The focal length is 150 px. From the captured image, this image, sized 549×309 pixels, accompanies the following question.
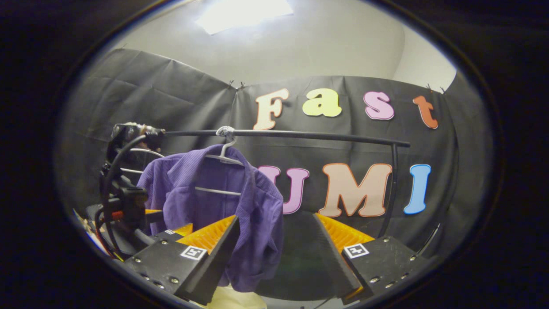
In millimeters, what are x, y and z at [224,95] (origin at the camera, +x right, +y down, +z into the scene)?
(-453, -617, 1128)

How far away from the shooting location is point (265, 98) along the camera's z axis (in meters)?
1.016

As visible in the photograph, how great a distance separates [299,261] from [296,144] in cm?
72.6

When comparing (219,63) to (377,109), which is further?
(219,63)

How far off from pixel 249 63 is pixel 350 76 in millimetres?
962

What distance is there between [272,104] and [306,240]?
984 mm

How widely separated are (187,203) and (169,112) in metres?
0.811

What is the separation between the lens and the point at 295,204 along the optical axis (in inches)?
26.20

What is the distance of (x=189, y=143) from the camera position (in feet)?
2.486

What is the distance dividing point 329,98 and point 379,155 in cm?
48.9

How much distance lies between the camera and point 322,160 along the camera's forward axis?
658 mm

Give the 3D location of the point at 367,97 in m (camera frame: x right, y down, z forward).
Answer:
(0.575, -0.402, 0.664)

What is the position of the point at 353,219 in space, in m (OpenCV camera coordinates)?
(0.376, 0.348, 0.522)

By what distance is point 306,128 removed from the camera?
0.775 metres

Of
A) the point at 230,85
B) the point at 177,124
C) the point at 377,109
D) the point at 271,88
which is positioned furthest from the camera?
the point at 230,85

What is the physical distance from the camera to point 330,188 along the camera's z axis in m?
0.594

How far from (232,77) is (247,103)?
54.6cm

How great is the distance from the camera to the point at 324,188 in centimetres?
61.6

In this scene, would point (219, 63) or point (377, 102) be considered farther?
point (219, 63)

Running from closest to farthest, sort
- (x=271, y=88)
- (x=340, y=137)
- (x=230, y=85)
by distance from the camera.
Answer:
(x=340, y=137), (x=271, y=88), (x=230, y=85)

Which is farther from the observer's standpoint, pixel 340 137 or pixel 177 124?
pixel 177 124

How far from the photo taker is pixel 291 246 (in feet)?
1.914

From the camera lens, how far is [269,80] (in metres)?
1.180
